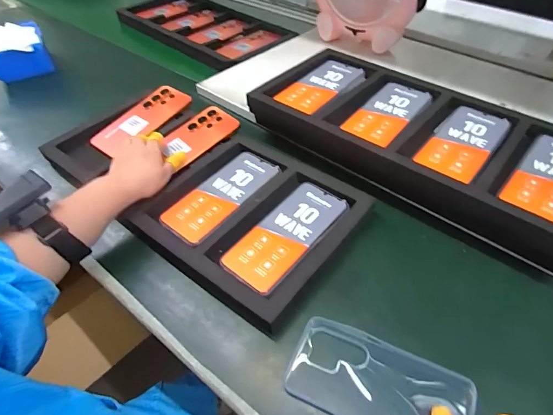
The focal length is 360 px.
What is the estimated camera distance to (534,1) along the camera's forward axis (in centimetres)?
91.5

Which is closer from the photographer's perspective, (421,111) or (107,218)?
(107,218)

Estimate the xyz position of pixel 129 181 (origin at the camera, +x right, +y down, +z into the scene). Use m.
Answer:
(-0.187, -0.033, 0.470)

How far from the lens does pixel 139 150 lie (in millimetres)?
509

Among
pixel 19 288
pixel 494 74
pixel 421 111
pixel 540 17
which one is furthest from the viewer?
pixel 540 17

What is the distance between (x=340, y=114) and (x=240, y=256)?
0.844 feet

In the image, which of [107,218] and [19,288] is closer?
[19,288]

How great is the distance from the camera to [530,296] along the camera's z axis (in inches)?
15.06

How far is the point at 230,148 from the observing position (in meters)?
0.568

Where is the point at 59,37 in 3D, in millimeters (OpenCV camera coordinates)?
(-554, -438, 961)

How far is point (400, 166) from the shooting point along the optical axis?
0.436 meters

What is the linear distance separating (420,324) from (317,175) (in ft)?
0.788

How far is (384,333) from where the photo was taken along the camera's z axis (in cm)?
36.9

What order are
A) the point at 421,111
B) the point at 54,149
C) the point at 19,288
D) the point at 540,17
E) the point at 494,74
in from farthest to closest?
1. the point at 540,17
2. the point at 494,74
3. the point at 54,149
4. the point at 421,111
5. the point at 19,288

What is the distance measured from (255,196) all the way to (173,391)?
332mm

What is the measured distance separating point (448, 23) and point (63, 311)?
1278 mm

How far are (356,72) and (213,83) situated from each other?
281 mm

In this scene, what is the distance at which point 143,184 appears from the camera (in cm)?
47.5

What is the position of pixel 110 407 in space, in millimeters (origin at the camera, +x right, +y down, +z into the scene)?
(-131, 159, 289)

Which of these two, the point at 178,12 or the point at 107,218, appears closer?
the point at 107,218

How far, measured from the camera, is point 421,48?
0.817 m

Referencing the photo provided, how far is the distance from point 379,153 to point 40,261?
0.414 metres

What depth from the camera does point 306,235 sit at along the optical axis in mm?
445
